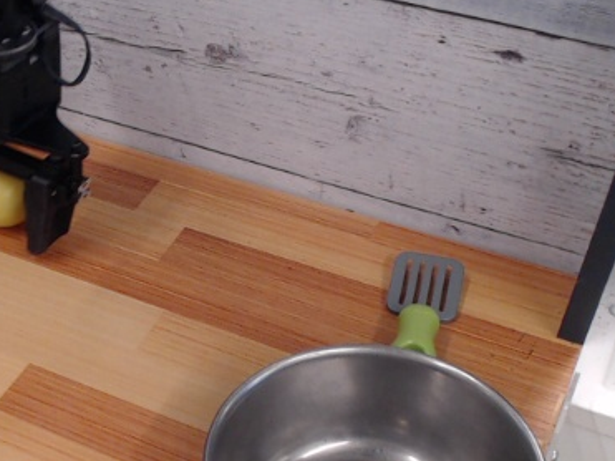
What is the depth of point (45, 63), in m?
0.48
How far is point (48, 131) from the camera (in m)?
0.48
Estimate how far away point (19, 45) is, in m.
0.45
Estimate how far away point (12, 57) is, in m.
0.45
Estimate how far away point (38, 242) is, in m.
0.51
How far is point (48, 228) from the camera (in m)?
0.50
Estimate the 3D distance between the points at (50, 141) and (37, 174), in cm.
1.7
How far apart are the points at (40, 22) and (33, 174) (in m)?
0.07
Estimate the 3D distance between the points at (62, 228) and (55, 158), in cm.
5.0
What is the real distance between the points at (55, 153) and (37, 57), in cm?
4.6
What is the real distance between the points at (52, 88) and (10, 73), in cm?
3.9
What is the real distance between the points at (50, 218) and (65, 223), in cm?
2.9
